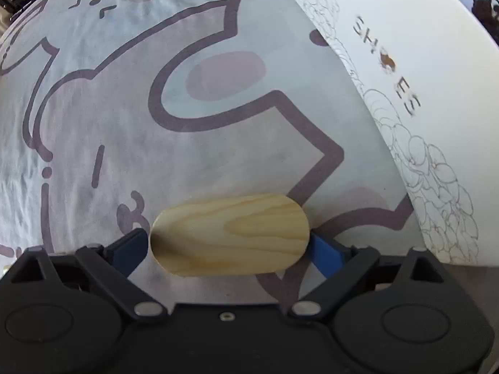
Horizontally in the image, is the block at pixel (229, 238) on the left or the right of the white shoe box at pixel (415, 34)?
left

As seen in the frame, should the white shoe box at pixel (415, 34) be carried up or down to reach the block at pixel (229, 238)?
down

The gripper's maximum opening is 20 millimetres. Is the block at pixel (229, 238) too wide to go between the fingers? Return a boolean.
true

